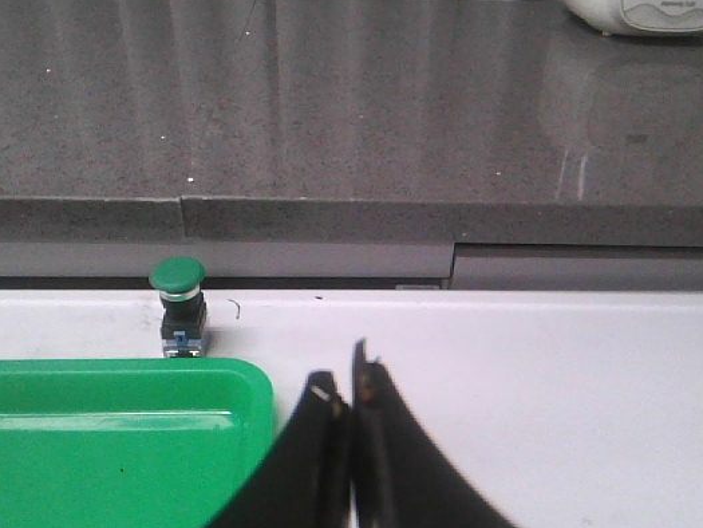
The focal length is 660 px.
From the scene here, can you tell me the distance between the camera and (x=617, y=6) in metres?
0.842

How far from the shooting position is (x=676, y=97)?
0.732 meters

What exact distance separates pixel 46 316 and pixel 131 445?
16.5 centimetres

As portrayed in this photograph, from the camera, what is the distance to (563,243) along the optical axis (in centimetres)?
55.3

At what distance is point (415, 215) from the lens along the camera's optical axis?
53.4 cm

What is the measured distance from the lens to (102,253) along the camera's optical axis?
556 mm

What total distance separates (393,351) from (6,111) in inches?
17.39

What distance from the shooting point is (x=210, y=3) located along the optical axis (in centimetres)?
96.9

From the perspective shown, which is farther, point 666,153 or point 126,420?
point 666,153

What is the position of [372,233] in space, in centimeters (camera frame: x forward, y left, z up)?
(54.2, -1.8, 2.5)

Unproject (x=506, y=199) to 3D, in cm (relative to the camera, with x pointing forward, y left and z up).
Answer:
(53.6, -12.6, 5.3)

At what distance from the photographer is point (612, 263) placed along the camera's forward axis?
581 mm

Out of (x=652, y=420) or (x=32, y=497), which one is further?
(x=652, y=420)

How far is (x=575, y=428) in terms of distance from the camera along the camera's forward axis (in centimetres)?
46.5

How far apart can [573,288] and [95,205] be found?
41.4 cm

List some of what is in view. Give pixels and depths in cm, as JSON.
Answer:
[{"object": "green button", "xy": [180, 302], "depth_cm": 47.0}]

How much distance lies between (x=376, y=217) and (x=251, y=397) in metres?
0.179

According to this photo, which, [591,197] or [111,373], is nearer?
[111,373]
